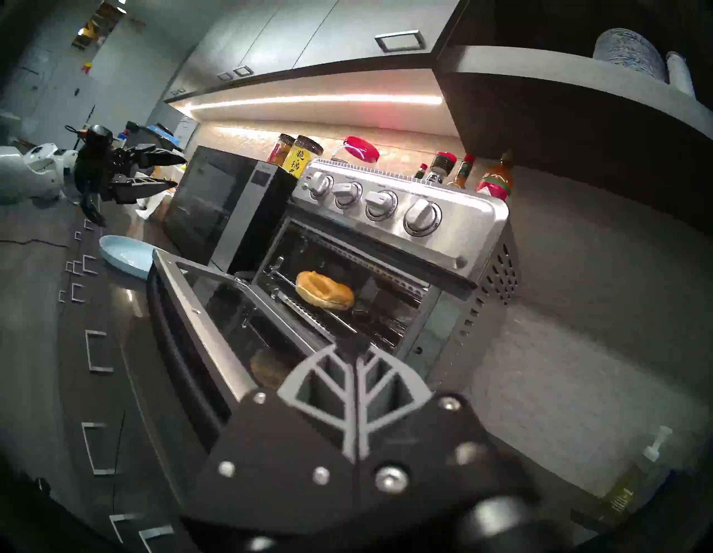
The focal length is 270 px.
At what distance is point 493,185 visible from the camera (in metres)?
0.494

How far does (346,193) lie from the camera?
1.344 ft

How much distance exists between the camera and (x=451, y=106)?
1.886 feet

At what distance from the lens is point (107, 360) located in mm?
352

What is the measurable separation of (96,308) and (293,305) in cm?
39.4

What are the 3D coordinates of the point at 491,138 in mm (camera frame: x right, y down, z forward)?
(331, -313, 606)

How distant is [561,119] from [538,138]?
0.091m

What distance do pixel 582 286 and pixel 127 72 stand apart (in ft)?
17.495

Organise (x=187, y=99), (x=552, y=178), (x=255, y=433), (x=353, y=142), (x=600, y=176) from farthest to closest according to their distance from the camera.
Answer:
1. (x=187, y=99)
2. (x=353, y=142)
3. (x=552, y=178)
4. (x=600, y=176)
5. (x=255, y=433)

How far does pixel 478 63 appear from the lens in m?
0.443

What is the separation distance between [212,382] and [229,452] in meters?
0.197

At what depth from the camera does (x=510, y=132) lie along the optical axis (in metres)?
0.548

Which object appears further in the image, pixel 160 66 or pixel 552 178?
pixel 160 66

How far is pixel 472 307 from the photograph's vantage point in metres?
0.319

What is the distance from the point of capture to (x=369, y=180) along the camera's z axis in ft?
1.372

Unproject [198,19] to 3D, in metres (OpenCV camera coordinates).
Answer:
(-2.093, -3.392, 2.877)

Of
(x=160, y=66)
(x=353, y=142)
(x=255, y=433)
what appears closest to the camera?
(x=255, y=433)

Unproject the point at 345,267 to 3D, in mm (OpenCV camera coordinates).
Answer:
(-13, -4, 446)

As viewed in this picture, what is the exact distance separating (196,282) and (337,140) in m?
0.870

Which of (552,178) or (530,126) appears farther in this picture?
(552,178)

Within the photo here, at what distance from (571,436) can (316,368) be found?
26.37 inches

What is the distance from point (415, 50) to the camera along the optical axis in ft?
1.552

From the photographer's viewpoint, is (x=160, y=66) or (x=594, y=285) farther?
(x=160, y=66)
